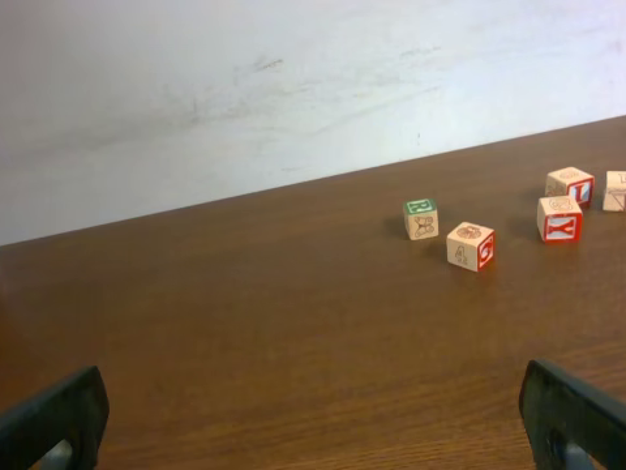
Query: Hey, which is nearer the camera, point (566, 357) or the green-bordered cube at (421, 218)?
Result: point (566, 357)
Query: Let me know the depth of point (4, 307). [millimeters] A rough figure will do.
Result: approx. 495 millimeters
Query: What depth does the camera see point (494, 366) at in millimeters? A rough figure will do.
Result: approx. 286 millimeters
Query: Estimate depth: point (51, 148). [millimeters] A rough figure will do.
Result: approx. 588 millimeters
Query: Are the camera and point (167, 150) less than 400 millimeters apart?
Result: no
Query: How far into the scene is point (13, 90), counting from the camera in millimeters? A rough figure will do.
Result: approx. 549 millimeters
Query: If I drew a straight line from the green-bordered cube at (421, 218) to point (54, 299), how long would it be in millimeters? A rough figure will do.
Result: approx. 421 millimeters
